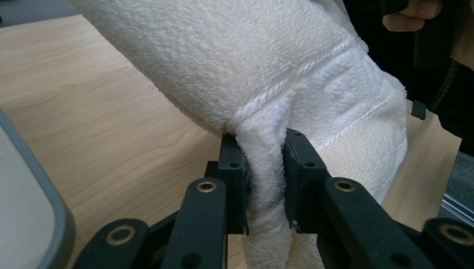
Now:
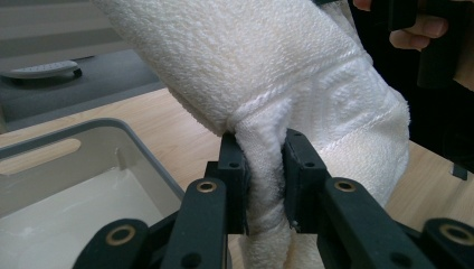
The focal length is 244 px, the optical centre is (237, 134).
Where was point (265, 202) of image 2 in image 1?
moved
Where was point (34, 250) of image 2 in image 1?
out of view
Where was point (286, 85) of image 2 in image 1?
moved
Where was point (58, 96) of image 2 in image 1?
out of view
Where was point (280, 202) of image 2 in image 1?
moved
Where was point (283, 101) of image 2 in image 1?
moved
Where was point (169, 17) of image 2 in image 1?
moved
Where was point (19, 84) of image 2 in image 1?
out of view
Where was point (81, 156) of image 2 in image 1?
out of view
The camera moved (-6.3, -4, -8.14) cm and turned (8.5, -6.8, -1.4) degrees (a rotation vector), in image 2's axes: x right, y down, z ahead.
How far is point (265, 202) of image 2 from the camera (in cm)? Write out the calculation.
In image 1: it moved, so can't triangulate
Depth by eye ≈ 8.8 cm
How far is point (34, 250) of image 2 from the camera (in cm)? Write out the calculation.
In image 1: out of view, so can't triangulate
Depth by eye ≈ 26.8 cm
